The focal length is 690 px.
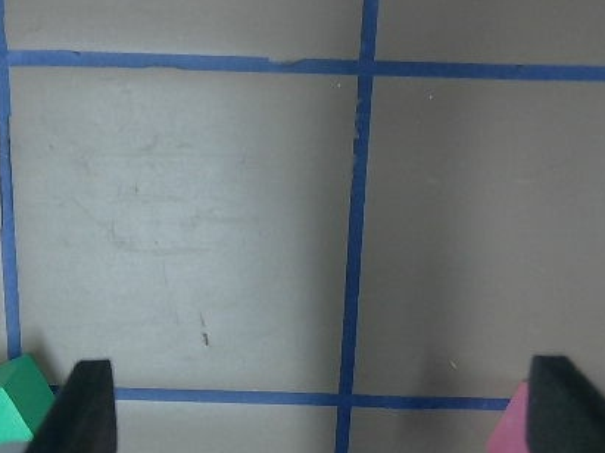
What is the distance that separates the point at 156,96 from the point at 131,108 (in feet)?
0.061

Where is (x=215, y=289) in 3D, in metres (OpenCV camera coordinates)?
(-0.061, 0.044, 0.482)

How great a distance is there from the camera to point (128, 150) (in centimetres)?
45.5

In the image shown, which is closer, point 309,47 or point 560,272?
point 309,47

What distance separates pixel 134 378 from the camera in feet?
1.634

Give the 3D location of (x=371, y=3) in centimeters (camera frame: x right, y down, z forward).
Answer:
(4.4, -14.2, 43.6)

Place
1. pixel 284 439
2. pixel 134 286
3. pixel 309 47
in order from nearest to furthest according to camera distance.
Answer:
pixel 309 47, pixel 134 286, pixel 284 439

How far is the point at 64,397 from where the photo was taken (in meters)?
0.124

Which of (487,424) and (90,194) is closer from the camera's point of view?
(90,194)

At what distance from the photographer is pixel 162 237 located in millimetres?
471

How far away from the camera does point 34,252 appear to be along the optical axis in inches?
18.52

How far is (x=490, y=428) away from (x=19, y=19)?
0.434 metres

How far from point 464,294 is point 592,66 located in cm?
17.3

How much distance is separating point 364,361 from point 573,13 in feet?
0.890

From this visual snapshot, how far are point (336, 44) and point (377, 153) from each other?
7.7cm

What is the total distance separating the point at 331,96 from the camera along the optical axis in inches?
17.72

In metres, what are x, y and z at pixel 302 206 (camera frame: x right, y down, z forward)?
(0.000, -0.014, 0.469)

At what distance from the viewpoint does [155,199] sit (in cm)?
46.4

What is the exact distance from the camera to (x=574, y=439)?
0.410ft

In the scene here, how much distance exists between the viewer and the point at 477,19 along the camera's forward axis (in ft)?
1.446

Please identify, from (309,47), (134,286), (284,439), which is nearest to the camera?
(309,47)

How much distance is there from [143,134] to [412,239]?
0.196 m

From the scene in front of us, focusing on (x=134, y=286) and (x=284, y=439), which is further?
(x=284, y=439)
